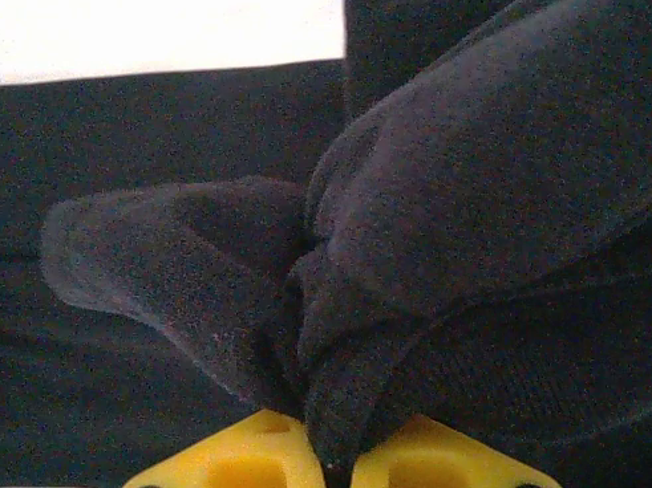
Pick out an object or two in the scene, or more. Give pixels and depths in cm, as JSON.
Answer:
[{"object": "black t-shirt", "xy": [506, 178], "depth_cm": 6.3}]

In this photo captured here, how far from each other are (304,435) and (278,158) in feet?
0.684

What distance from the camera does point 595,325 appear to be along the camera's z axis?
7.4 cm

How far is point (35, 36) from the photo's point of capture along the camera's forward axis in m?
0.296

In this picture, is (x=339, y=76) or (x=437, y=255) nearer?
(x=437, y=255)

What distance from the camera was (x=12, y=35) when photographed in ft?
0.980

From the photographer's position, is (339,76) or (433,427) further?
(339,76)

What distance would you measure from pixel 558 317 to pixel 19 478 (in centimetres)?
37.0

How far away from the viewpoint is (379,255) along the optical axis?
0.219ft

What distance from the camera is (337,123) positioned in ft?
0.862

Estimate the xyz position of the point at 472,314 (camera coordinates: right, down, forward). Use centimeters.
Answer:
(2.0, 1.0, 7.1)

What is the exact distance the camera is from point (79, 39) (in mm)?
290

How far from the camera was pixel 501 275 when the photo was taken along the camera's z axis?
64 mm

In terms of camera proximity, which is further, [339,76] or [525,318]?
[339,76]

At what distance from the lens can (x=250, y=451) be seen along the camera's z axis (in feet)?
0.240

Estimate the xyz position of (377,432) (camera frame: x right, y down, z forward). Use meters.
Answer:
(0.007, 0.025, 0.071)

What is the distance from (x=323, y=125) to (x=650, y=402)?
8.40 inches
